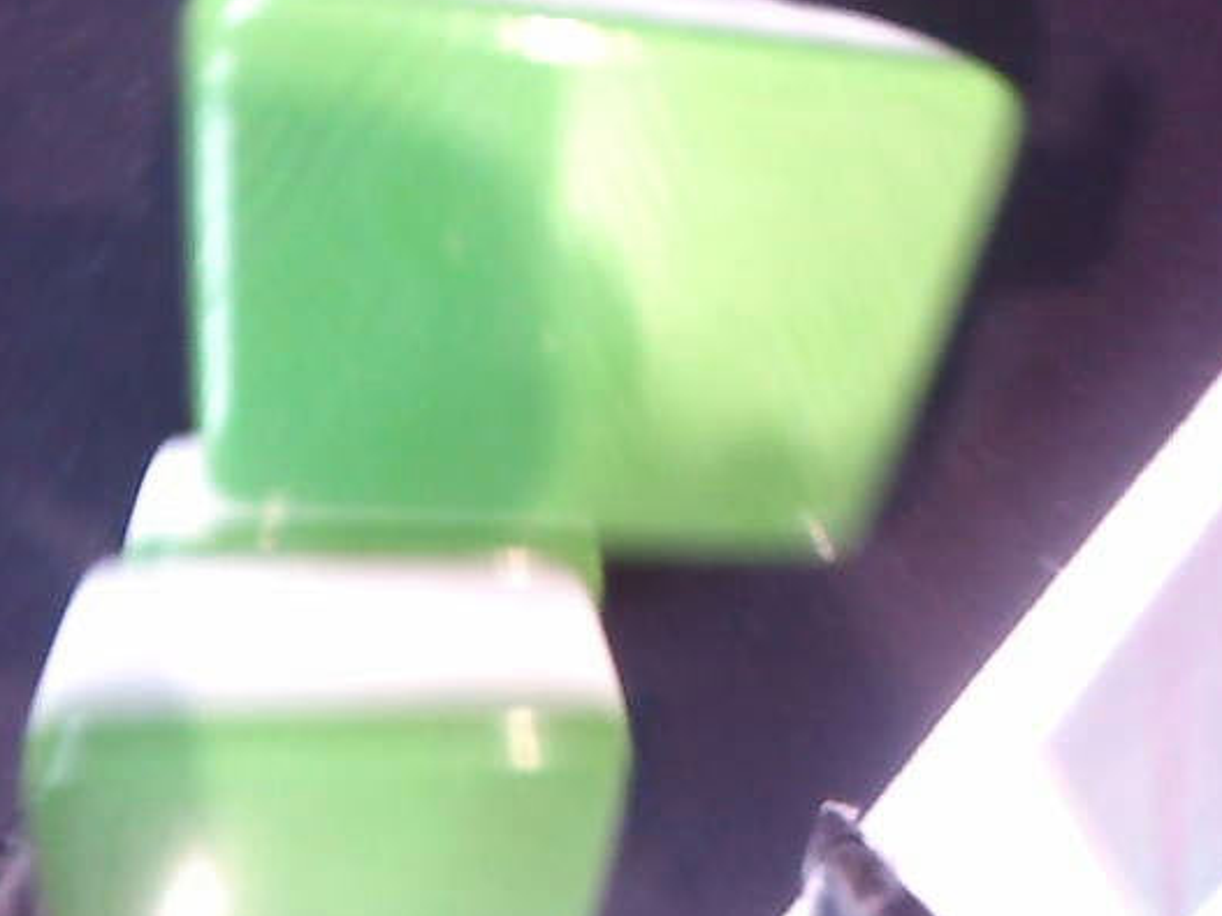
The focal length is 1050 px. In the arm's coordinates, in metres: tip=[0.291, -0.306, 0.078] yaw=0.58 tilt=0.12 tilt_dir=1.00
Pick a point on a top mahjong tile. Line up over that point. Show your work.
Top mahjong tile: at (330, 833)
Going straight down, the gripper lands at: (429, 851)
Gap right in the picture: about -0.008 m
Gap up in the picture: about 0.012 m
Picture right, in the arm's axes = (cos(yaw), sin(yaw)) = (cos(0.58), sin(0.58)) = (0.836, 0.548)
Picture up, in the arm's axes = (-sin(yaw), cos(yaw)) = (-0.548, 0.836)
Move = gap right * picture right + gap up * picture up = -0.008 * (0.836, 0.548) + 0.012 * (-0.548, 0.836) = (-0.013, 0.006) m
Goal = tip + move = (0.291, -0.306) + (-0.013, 0.006) = (0.278, -0.300) m
Length of the move = sqrt((-0.013)^2 + 0.006^2) = 0.014 m
Lined up before the move (within 0.02 m)? 0.014 < 0.02, so yes
